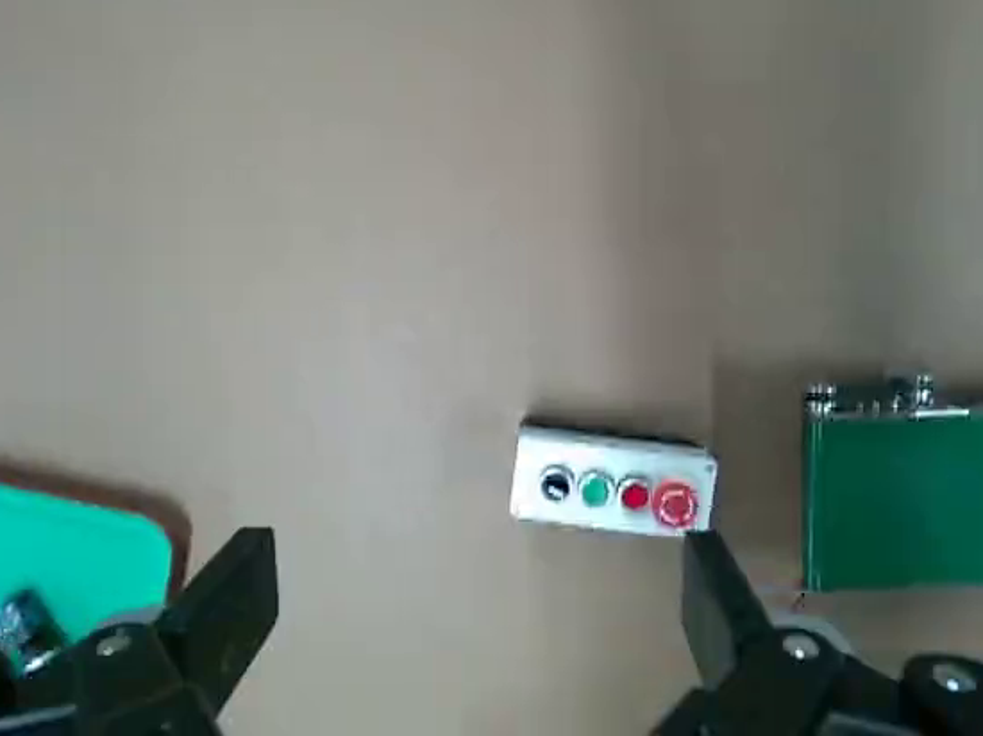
**Question:** For the control box seen at (596,481), what's the left/right correction for the gripper? (in millimeters) A rough figure will do.
**Answer:** 64 right

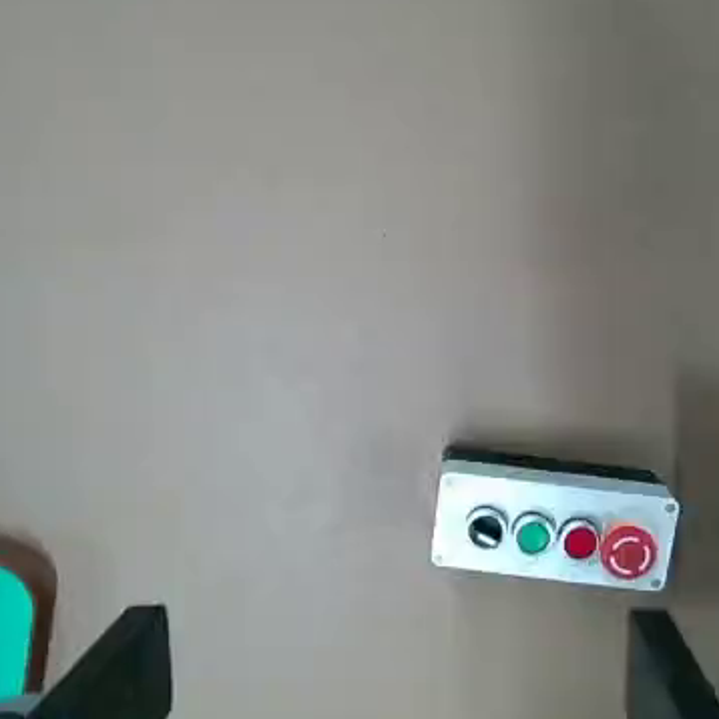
**Question:** For the control box seen at (525,517), what's the left/right correction for the gripper? (in millimeters) A rough figure will do.
**Answer:** 58 right

